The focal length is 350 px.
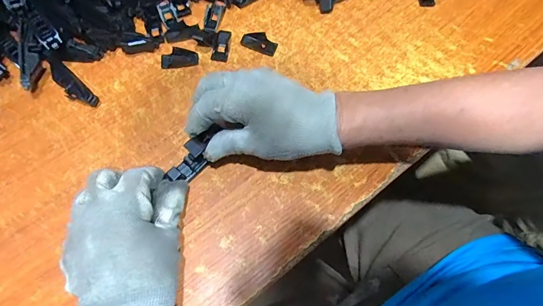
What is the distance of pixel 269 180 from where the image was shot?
34.1cm

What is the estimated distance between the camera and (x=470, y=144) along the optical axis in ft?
0.97

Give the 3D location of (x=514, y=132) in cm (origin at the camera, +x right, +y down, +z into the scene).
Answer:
(19.7, -1.7, 28.2)

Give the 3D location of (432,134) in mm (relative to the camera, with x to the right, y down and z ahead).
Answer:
(136, -16, 293)

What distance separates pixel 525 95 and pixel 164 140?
322 mm

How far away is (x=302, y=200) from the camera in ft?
1.09

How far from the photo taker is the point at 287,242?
0.32 m

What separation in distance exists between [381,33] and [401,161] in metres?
0.17

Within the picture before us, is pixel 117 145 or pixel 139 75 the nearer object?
pixel 117 145

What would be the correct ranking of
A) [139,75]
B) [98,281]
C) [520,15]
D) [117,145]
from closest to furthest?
[98,281] < [117,145] < [139,75] < [520,15]

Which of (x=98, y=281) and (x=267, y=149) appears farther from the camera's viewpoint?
(x=267, y=149)

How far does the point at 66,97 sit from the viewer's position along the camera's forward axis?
371 millimetres

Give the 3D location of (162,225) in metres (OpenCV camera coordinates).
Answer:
(-0.090, 0.060, 0.286)

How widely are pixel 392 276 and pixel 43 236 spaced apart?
0.38m

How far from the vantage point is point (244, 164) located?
0.35m

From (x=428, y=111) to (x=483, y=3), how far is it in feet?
0.87

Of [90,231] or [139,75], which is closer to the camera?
[90,231]

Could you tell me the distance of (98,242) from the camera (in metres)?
0.25

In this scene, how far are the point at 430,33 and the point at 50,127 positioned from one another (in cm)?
44.2

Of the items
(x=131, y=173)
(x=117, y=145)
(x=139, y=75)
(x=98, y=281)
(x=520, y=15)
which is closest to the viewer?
(x=98, y=281)

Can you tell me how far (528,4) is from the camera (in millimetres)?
449

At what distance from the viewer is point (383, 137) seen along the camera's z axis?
295 mm

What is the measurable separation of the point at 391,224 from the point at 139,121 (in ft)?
1.14
